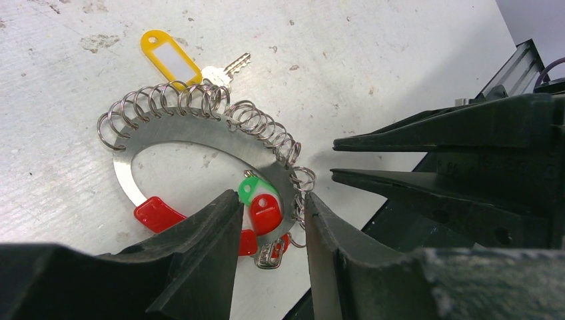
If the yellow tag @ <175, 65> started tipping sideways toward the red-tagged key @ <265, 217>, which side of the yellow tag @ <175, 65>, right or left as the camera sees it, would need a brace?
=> right
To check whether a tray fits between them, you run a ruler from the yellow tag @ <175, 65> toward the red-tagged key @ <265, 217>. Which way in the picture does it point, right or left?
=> right
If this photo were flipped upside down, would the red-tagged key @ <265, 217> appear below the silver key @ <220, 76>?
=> no
